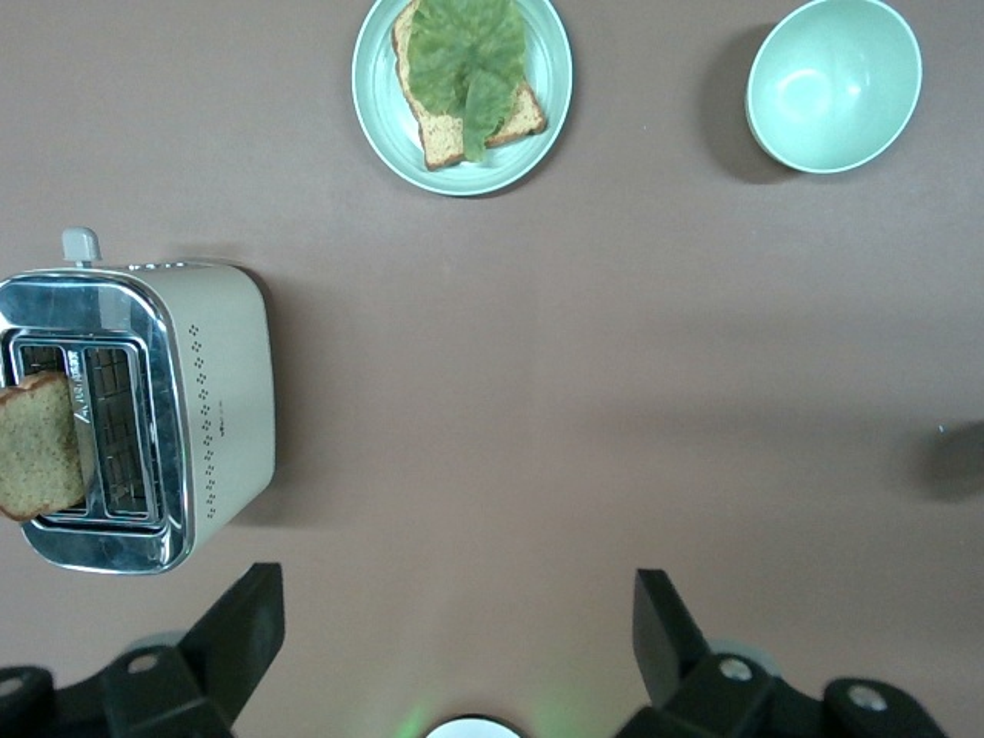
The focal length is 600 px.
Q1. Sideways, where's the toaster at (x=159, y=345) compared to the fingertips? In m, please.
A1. From here, 0.245 m to the left.

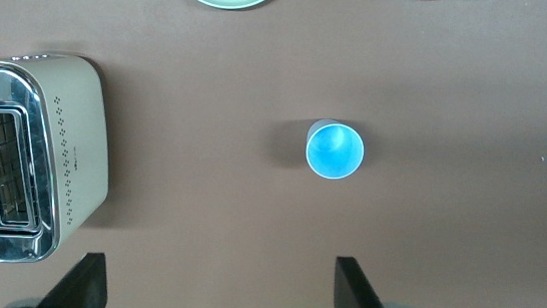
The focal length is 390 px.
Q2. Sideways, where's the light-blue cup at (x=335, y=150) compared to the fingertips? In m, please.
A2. From here, 0.144 m to the right.

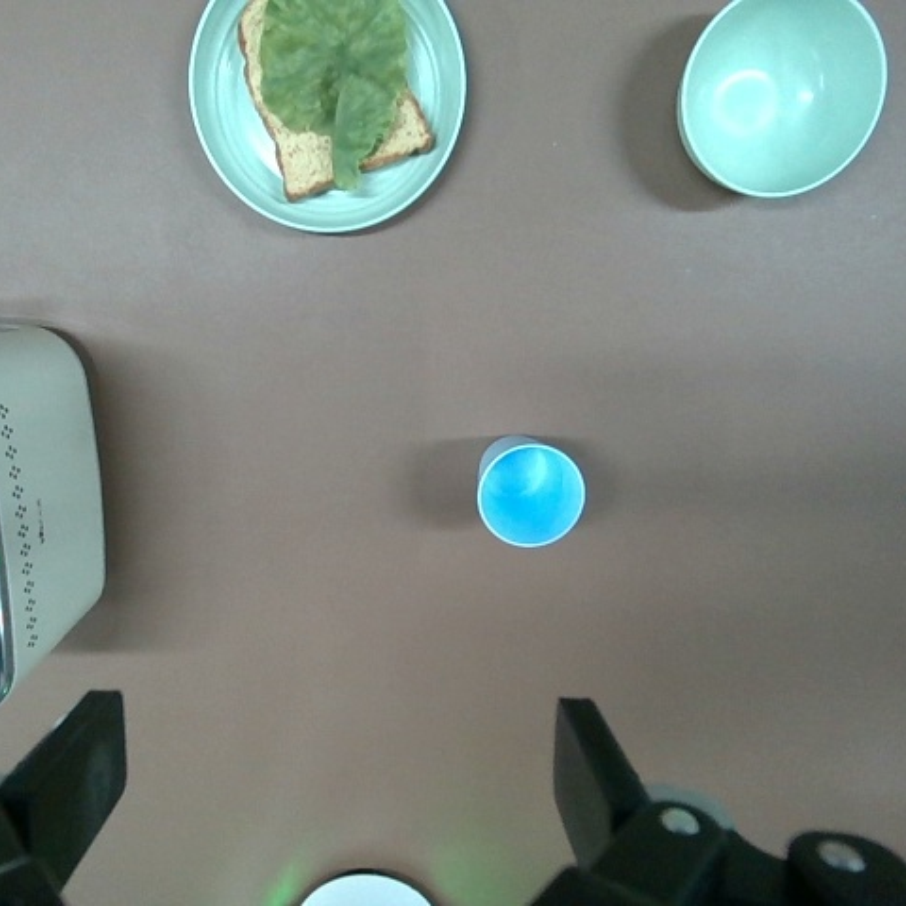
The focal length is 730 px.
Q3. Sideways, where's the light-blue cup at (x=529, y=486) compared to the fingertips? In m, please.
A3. From here, 0.125 m to the right.

